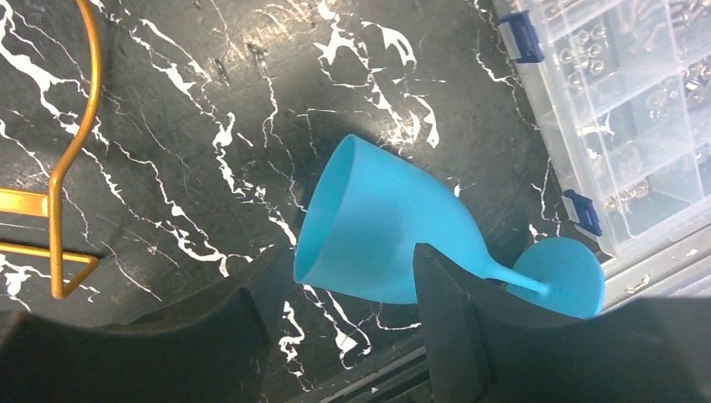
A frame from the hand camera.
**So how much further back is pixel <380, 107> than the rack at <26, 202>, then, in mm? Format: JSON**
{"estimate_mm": 53}

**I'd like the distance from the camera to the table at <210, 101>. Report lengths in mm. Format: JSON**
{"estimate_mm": 209}

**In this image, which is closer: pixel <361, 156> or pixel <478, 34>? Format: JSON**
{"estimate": "pixel <361, 156>"}

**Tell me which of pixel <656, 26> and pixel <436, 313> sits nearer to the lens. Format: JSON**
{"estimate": "pixel <436, 313>"}

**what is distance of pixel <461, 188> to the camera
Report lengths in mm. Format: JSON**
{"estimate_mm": 251}

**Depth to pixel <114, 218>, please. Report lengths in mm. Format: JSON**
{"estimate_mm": 224}

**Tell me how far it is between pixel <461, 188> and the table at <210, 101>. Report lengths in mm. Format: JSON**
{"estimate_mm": 170}

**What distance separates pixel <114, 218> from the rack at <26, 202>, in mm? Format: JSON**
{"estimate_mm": 54}

